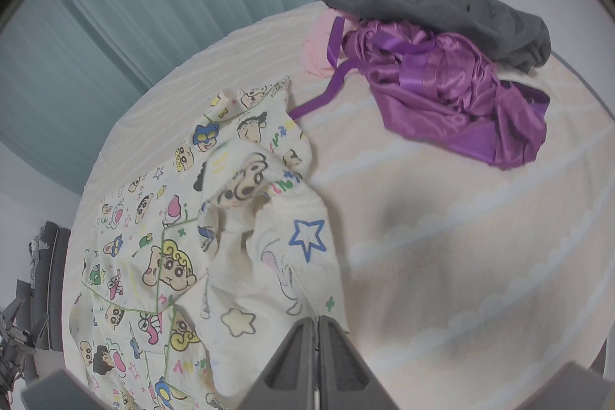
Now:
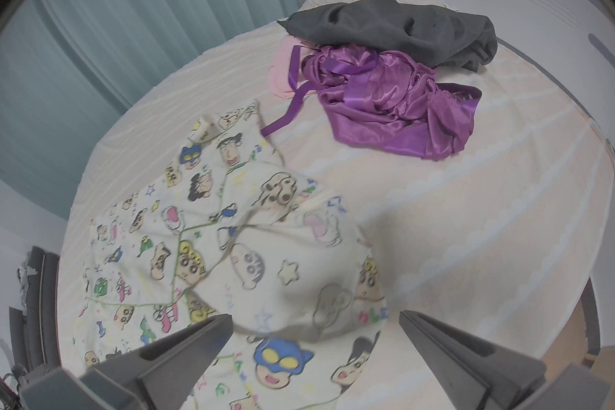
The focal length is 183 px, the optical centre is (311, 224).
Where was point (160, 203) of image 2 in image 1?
[166, 189]
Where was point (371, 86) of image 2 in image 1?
[431, 69]
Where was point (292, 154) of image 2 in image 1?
[330, 142]
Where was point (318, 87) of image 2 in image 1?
[363, 65]
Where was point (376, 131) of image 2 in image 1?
[437, 123]
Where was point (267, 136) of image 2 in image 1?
[297, 117]
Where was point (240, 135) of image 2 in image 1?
[265, 115]
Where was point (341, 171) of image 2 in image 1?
[394, 168]
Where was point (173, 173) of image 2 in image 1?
[184, 155]
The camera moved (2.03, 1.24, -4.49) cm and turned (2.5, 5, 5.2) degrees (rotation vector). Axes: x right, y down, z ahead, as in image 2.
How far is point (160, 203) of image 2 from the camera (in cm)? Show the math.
Match in image 1: (166, 189)
Lens distortion: too large to triangulate
Depth ≈ 24.9 cm
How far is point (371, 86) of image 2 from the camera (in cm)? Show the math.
Match in image 1: (431, 69)
Lens distortion: too large to triangulate
Depth ≈ 19.1 cm
